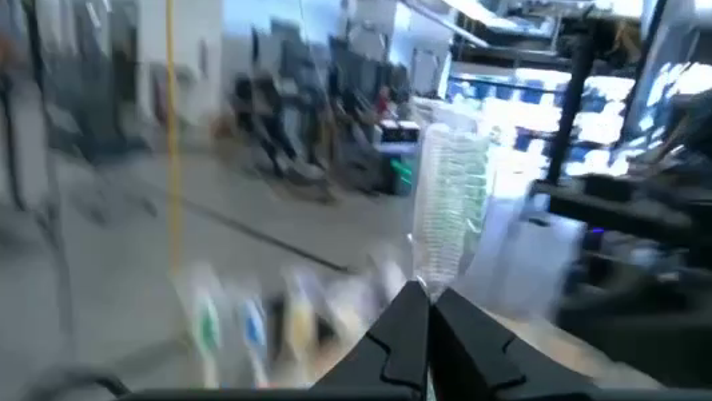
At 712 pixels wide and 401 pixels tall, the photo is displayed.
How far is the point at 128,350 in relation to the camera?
1.773 m

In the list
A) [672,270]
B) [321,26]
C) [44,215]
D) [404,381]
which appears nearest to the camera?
[404,381]

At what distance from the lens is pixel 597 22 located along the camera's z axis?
38.66 inches

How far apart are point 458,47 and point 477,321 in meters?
5.196

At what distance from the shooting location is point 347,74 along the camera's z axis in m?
4.943

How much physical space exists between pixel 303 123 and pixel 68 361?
12.024 feet

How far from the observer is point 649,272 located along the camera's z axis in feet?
0.804

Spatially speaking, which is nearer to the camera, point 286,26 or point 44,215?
point 44,215

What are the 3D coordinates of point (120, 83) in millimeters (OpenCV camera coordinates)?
(-1914, -952, 3686)

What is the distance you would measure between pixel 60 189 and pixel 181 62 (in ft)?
7.036

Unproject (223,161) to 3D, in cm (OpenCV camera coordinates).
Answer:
(-151.9, -45.1, 513.0)

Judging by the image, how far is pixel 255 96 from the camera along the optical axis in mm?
5020

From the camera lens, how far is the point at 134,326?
1.944 m

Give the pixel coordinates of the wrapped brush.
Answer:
[449, 210]

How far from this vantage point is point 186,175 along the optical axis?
4636mm

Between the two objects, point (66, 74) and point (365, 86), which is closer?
point (66, 74)

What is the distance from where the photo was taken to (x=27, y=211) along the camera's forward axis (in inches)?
113.28

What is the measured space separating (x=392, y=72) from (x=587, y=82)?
4.086 metres
